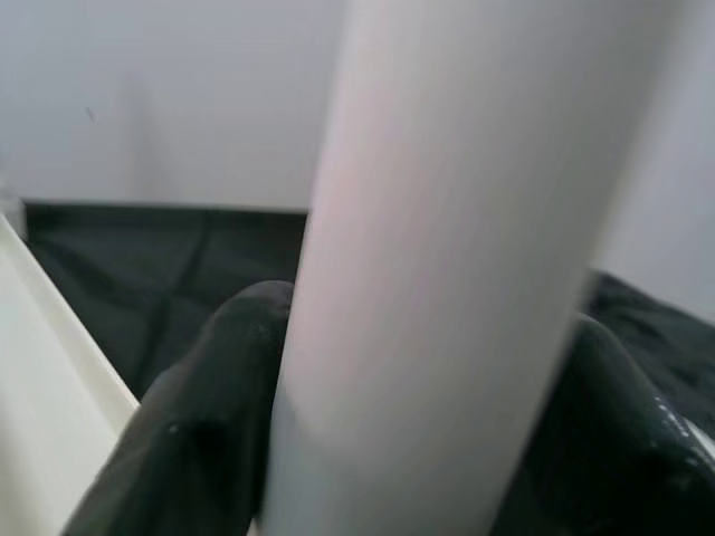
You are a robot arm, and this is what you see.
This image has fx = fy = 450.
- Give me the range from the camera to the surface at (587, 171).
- 6.0 centimeters
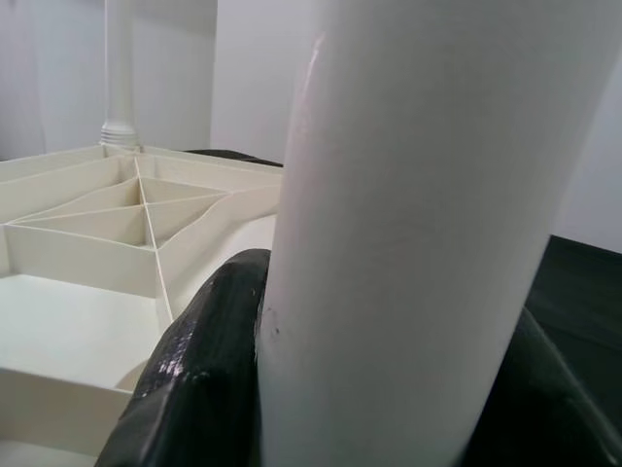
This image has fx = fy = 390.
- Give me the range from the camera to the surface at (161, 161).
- 49.5 centimeters
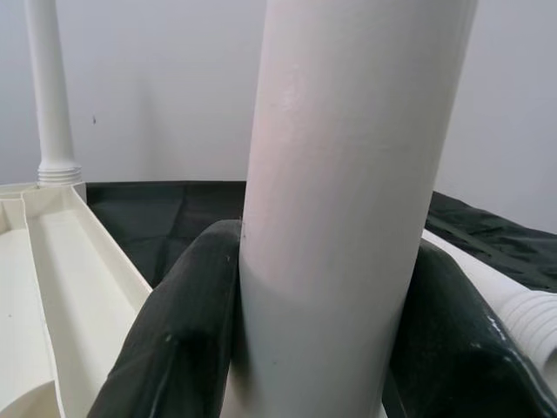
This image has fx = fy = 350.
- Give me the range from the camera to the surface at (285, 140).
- 6.0 centimeters
